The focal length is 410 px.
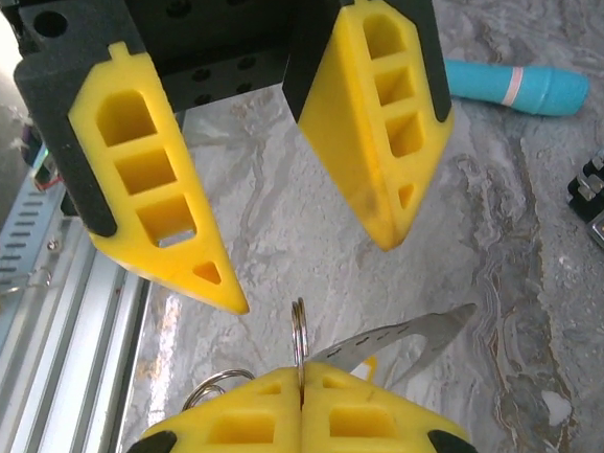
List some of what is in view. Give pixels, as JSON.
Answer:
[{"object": "small ring", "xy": [298, 326]}]

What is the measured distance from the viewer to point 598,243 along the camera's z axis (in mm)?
328

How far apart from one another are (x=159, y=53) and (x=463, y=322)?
0.889 feet

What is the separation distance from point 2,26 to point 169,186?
0.587 meters

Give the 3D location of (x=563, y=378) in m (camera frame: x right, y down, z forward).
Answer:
(0.182, 0.106, 0.283)

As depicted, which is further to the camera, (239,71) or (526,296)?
(526,296)

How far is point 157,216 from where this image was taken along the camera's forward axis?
92 mm

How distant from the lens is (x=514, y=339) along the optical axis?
297 millimetres

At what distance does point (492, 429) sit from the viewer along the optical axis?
0.871ft

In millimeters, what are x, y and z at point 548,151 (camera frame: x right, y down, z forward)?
(238, -73, 395)

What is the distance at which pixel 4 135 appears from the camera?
405 mm

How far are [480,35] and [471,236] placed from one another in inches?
11.52

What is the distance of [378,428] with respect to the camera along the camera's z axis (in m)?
0.071

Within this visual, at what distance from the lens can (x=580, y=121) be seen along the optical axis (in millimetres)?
416

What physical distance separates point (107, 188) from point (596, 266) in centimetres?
37.3

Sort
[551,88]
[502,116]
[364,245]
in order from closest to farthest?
[364,245] < [551,88] < [502,116]

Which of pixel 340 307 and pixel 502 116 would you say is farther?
pixel 502 116

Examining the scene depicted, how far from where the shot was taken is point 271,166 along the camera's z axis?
0.385 metres
